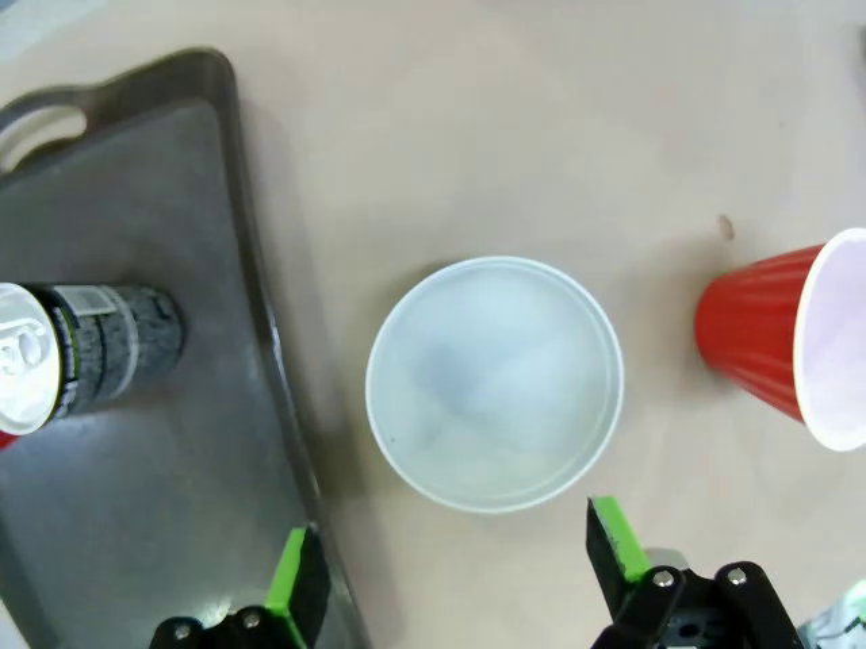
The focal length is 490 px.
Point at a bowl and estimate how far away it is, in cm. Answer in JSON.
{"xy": [493, 383], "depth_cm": 25.4}
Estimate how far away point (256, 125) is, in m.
0.23
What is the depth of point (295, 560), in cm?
11.3
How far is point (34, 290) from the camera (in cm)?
12.4
